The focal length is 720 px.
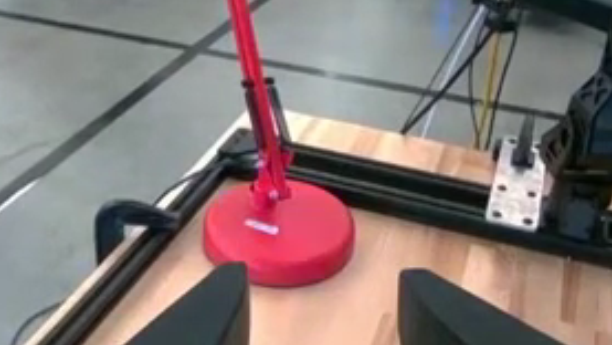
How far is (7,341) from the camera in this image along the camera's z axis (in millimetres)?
1673

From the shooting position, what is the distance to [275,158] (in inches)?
26.19

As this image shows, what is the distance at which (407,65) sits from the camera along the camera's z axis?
3.218m

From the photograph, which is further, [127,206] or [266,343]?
[127,206]

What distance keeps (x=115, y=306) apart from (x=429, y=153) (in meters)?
0.421

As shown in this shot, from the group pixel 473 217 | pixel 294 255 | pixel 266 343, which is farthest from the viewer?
pixel 473 217

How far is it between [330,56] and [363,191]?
8.445 ft

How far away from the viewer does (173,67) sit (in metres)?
3.063

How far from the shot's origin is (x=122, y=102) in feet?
9.097

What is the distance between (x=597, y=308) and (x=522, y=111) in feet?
7.621

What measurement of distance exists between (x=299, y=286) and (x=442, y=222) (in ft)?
0.582

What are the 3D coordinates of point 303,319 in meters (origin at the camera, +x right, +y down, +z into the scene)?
(-0.003, 0.125, 0.614)

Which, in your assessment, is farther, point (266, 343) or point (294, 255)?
point (294, 255)

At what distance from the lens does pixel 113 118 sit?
2.661 meters

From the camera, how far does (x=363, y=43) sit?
3.428 m

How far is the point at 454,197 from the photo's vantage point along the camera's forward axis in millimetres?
772

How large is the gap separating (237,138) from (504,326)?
2.486ft

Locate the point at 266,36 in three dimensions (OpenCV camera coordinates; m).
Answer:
(-0.196, -0.650, 3.419)

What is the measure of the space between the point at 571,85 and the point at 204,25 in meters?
1.716

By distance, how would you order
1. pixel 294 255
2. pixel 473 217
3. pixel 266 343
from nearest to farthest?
1. pixel 266 343
2. pixel 294 255
3. pixel 473 217

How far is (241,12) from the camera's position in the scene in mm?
682

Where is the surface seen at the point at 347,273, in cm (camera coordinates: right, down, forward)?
(3.8, 9.3, 67.1)
